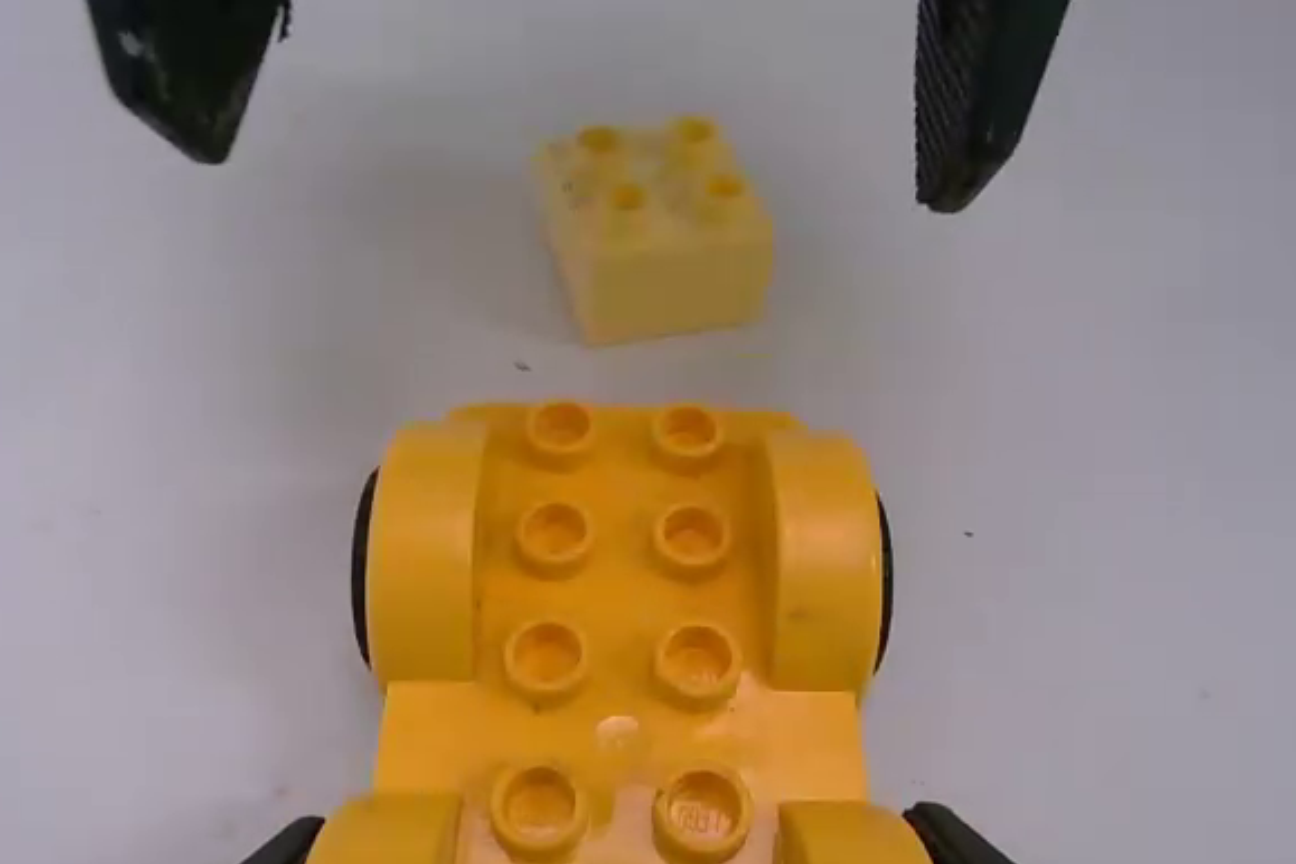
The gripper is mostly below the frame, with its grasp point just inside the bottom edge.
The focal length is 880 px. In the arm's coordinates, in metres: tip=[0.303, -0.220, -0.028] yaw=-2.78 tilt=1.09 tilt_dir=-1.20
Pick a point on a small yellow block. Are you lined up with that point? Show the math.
Small yellow block: pixel (661, 249)
Where the gripper would land if lowered straight down: (616, 862)
Error right in the picture ≈ 0.007 m
Error up in the picture ≈ 0.090 m
Picture right, in the arm's axes = (cos(yaw), sin(yaw)) = (cos(-2.78), sin(-2.78)) = (-0.935, -0.354)
Picture up, in the arm's axes = (-sin(yaw), cos(yaw)) = (0.354, -0.935)
Move = error right × picture right + error up × picture up = 0.007 × (-0.935, -0.354) + 0.090 × (0.354, -0.935) = (0.025, -0.087) m
Goal = tip + move = (0.303, -0.220) + (0.025, -0.087) = (0.328, -0.307) m
Distance to move = √(0.025² + (-0.087)²) = 0.091 m
Lined up (within 0.02 m)? 0.091 ≥ 0.02, so no
